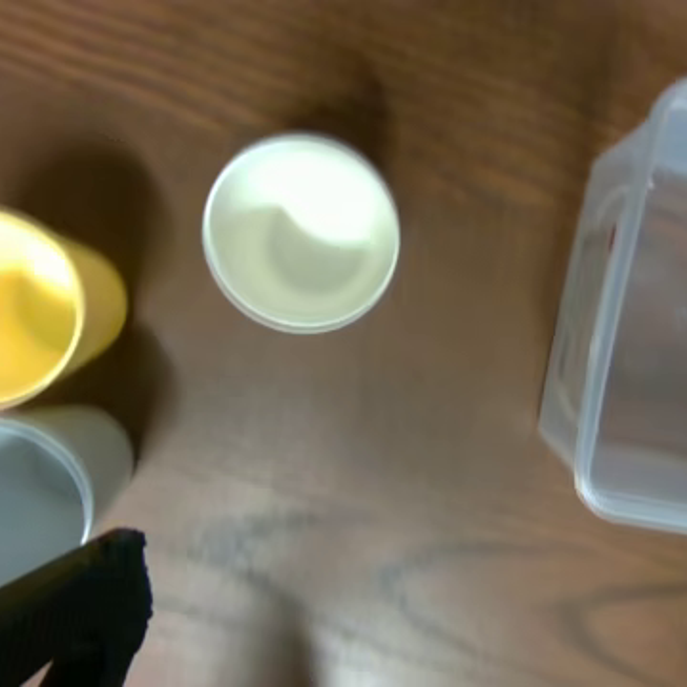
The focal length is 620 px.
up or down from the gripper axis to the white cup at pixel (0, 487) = down
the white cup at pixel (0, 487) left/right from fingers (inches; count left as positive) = 8.5
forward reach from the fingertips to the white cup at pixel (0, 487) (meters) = 0.172
